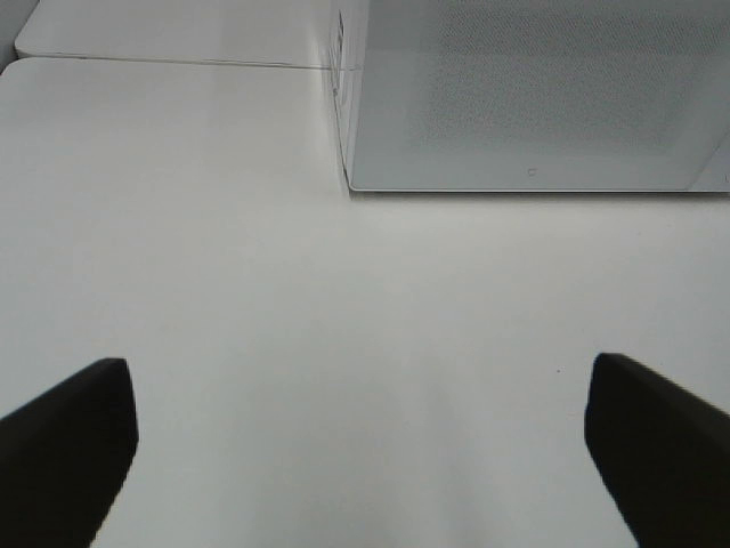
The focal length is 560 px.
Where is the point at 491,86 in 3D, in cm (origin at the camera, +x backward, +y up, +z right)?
(-43.5, 12.5, 9.9)

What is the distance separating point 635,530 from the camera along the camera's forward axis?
0.105 meters

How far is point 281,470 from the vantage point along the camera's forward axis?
320 mm

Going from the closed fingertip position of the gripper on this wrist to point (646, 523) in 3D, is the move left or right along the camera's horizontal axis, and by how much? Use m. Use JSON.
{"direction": "right", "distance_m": 0.051}

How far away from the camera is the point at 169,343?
1.226ft

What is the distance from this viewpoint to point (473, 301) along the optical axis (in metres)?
0.422

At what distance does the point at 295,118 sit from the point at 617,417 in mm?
501

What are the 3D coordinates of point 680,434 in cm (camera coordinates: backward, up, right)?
(-9.1, -3.0, 5.1)

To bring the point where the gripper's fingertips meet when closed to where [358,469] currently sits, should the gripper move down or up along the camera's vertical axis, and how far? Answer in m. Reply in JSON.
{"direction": "down", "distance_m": 0.095}

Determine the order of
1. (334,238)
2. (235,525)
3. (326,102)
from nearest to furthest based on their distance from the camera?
(235,525) < (334,238) < (326,102)

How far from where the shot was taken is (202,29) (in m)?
0.683

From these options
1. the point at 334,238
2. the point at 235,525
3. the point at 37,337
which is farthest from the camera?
the point at 334,238

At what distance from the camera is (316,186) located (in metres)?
0.499

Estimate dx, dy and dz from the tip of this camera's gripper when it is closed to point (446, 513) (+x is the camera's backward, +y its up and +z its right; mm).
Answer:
(-191, -113, 46)

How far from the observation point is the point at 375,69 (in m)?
0.406

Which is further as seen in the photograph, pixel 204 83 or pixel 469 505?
pixel 204 83

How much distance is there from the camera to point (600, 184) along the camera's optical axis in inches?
20.75

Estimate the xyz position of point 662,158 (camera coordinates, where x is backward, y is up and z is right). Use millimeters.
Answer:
(-511, 82, 269)

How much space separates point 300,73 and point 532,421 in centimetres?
44.2

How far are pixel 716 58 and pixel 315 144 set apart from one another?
0.339m

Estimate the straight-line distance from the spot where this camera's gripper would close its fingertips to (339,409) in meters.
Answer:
0.239

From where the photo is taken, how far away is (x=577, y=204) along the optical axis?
51.8 cm

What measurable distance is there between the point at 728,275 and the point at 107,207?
0.516 meters

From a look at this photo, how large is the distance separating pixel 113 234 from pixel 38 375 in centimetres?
12.4

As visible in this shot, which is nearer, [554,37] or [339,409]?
[339,409]

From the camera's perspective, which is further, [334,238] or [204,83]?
[204,83]

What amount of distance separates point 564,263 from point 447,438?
0.199 meters
